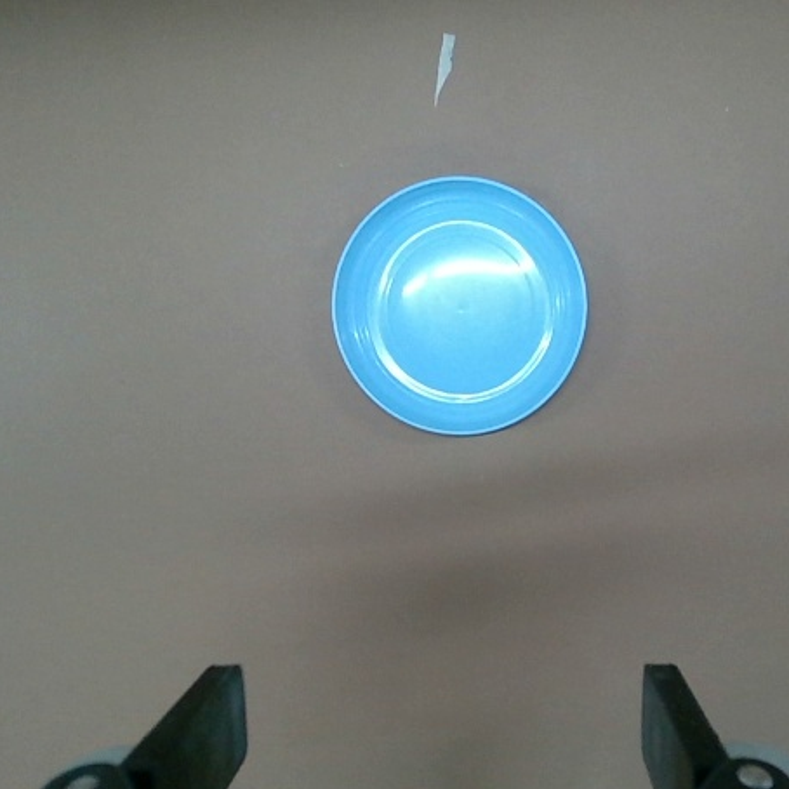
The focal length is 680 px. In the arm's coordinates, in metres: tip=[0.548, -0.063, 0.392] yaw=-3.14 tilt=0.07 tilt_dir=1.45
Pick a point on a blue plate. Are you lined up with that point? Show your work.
Blue plate: pixel (457, 294)
Where the gripper would land: (479, 428)
Offset right in the picture ≈ -0.016 m
Offset up in the picture ≈ 0.106 m
Picture right, in the arm's axes = (cos(yaw), sin(yaw)) = (cos(-3.14), sin(-3.14)) = (-1.000, -0.002)
Picture up, in the arm's axes = (-sin(yaw), cos(yaw)) = (0.002, -1.000)
Move = offset right · picture right + offset up · picture up = -0.016 · (-1.000, -0.002) + 0.106 · (0.002, -1.000) = (0.016, -0.106) m
New position = tip + move = (0.548, -0.063) + (0.016, -0.106) = (0.564, -0.169) m
Distance to move = √(0.016² + (-0.106)²) = 0.107 m
Lined up (within 0.02 m)? 0.107 ≥ 0.02, so no
